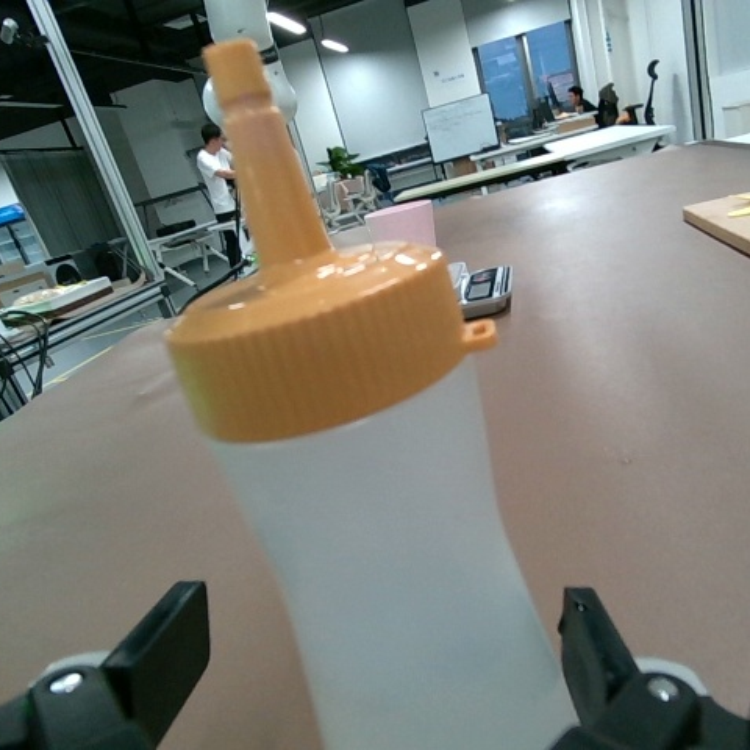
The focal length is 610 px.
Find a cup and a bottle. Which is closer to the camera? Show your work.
Cup: pixel (407, 222), depth ~ 64.3 cm
Bottle: pixel (327, 374), depth ~ 8.9 cm
Compare the depths: 8.9 < 64.3
Closer to the camera: bottle
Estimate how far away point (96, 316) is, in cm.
175.2
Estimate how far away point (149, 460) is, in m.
0.495
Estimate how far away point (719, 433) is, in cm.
31.8
